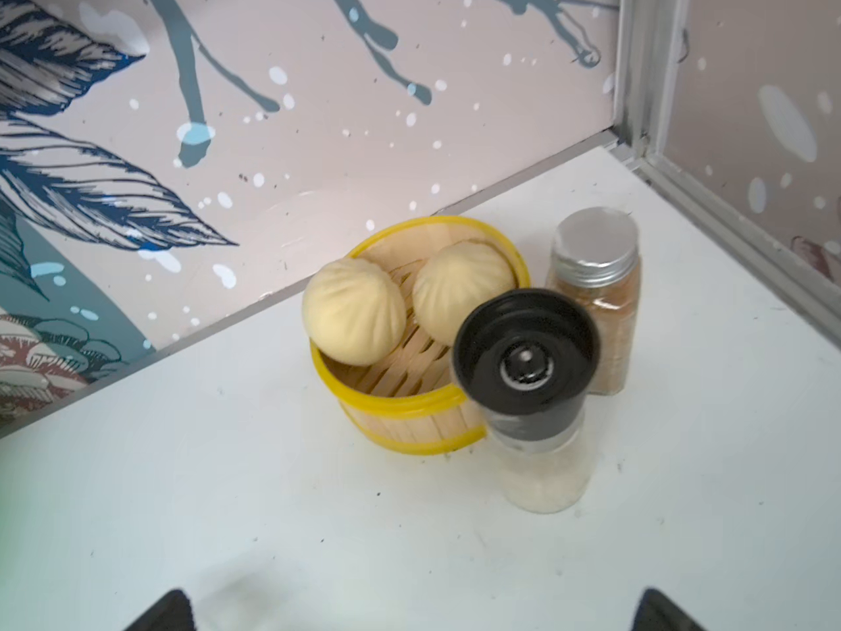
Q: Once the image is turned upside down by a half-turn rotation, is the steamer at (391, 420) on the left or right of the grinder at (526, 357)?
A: Right.
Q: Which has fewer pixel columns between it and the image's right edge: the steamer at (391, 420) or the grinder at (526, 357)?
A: The grinder.
